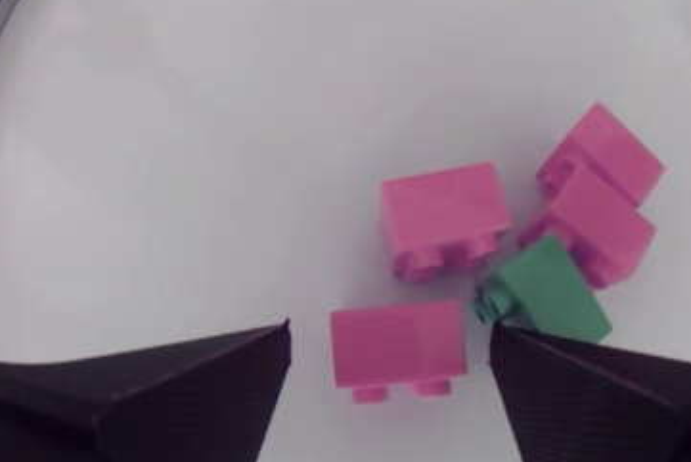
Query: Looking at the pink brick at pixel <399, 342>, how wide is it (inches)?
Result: Approx. 0.7 in
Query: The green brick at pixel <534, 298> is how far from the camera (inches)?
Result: Approx. 4.2 in
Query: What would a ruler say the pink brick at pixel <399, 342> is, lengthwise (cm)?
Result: Approx. 3.2 cm
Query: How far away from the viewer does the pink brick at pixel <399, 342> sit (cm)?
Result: Approx. 10.2 cm
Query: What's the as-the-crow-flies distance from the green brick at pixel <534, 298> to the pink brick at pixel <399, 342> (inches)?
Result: Approx. 1.4 in
